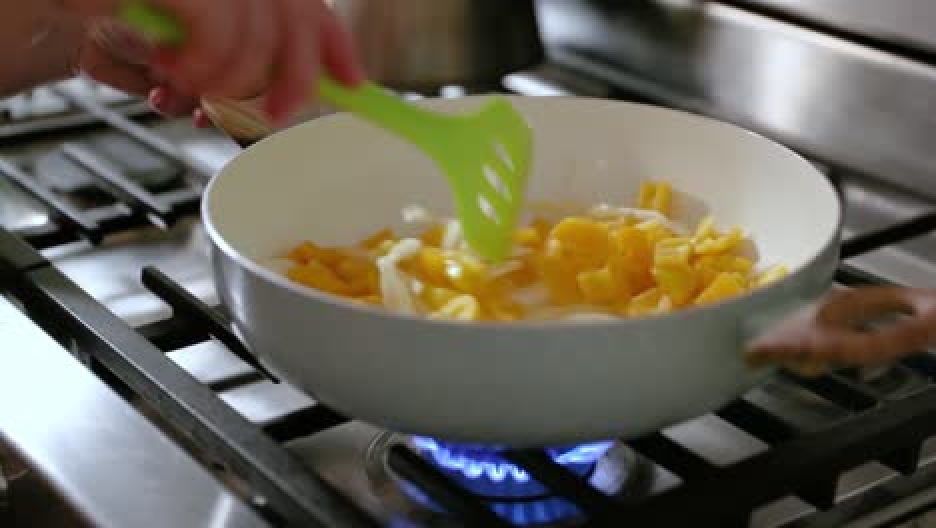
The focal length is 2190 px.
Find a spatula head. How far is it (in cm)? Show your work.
Pixel: (489, 175)
Endpoints: (487, 103), (489, 259)
Span in the image = √((489 − 487)² + (259 − 103)²) = 156 px
Real span ≈ 7.4 cm
Distance = focal length × real span / span in the image = 2190 × 7.4 / 156 = 103.9 cm
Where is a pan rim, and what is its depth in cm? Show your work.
Pixel: (533, 325)
Endpoints: (215, 247), (839, 229)
Span in the image = √((839 − 215)² + (247 − 229)²) = 624 px
Real span ≈ 26.0 cm
Distance = focal length × real span / span in the image = 2190 × 26.0 / 624 = 91.2 cm
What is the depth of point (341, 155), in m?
1.098
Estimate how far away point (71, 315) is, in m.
1.056
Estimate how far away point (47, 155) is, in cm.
135.1
